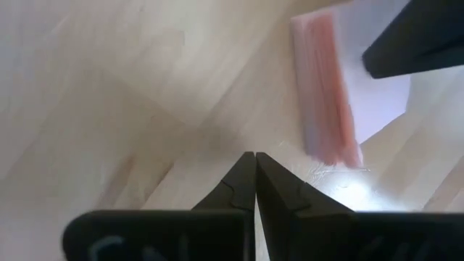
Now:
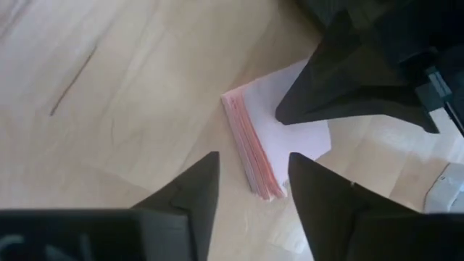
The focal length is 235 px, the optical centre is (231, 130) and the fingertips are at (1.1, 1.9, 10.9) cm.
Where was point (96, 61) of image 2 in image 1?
out of view
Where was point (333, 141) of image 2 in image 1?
[409, 101]
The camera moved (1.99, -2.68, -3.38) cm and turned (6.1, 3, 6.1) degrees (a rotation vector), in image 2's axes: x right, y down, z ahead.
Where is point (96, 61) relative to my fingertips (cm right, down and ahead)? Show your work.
Match in image 1: out of view, so can't triangulate
Depth ≈ 10.7 cm
Right of the camera = (x - centre x) × depth / focal length = (96 - 231) × 10.7 / 235 = -6.1 cm
Down from the camera = (y - centre y) × depth / focal length = (61 - 130) × 10.7 / 235 = -3.1 cm
From the fingertips = (right, down, depth) - fingertips = (-6.1, -3.1, 10.7) - (1.1, 1.9, 10.9) = (-7.2, -5.0, -0.2) cm
Between the fingers? no
